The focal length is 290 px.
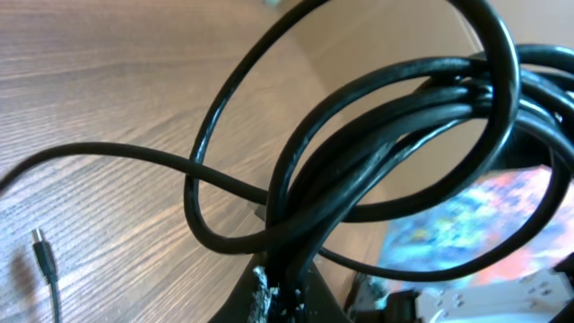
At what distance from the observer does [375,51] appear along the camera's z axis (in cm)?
88.5

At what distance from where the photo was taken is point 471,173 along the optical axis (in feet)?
0.252

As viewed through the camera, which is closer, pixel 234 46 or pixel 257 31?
pixel 234 46

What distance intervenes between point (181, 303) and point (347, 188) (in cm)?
36.4

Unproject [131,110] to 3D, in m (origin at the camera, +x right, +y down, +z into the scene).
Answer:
(-0.226, -0.074, 0.419)

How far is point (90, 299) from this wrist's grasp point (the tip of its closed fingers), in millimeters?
307

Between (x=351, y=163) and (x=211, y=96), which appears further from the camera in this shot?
(x=211, y=96)

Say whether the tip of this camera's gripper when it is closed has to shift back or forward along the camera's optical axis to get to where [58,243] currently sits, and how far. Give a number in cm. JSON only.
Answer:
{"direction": "forward", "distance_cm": 20.2}

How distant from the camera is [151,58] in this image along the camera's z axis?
48.3cm

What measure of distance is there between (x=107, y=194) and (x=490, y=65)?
0.391 m

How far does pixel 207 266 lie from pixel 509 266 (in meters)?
1.011

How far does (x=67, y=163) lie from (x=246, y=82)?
0.404 meters

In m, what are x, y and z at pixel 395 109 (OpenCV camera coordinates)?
(0.029, -0.014, 0.079)

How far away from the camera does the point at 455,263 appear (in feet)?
3.378

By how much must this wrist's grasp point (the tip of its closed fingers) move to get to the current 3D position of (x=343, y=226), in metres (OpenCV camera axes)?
(0.139, 0.127, 0.632)

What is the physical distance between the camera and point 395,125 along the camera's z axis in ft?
0.258

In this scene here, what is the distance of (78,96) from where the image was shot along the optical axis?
14.60 inches

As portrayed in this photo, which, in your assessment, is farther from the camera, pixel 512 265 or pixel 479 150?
pixel 512 265

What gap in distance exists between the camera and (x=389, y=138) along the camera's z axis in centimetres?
7.9

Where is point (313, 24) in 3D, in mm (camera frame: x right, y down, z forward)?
(83, -443, 938)

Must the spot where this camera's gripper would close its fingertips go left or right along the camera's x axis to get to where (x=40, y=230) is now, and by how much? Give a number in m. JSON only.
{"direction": "left", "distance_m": 0.248}

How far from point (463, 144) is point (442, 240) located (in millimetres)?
365

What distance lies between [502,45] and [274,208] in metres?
0.074

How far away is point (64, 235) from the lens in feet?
0.994

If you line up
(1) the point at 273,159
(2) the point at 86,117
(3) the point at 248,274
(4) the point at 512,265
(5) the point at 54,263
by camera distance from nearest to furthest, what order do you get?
(3) the point at 248,274, (5) the point at 54,263, (2) the point at 86,117, (1) the point at 273,159, (4) the point at 512,265

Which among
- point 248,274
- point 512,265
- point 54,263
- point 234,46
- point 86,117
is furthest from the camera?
point 512,265

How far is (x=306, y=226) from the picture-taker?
3.21 inches
